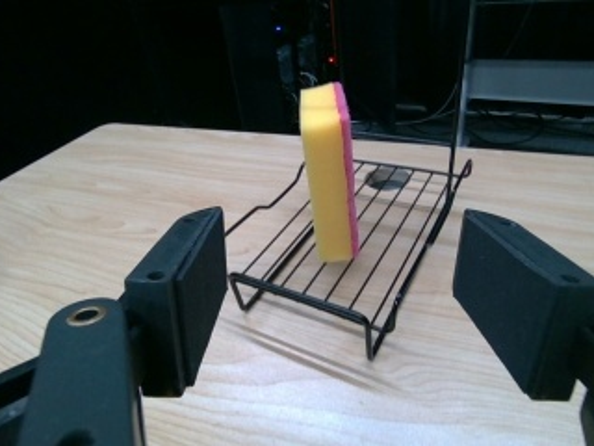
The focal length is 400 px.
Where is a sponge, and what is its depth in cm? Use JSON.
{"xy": [325, 131], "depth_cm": 23.8}
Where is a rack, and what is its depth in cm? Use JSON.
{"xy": [405, 194], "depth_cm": 41.8}
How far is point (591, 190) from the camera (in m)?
0.380
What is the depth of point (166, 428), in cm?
25.0
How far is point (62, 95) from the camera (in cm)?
120.0
